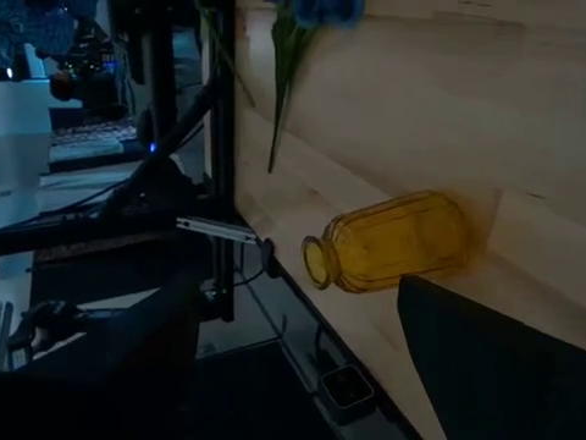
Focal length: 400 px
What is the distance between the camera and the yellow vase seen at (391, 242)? 26.2 cm, roughly.
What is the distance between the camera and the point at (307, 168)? 47.2 cm, roughly.
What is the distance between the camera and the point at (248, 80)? 58.2 cm, roughly.
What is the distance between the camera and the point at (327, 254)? 25.5 cm, roughly.
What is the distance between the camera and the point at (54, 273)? 303.2 cm, roughly.
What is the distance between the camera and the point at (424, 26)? 28.9 cm, roughly.
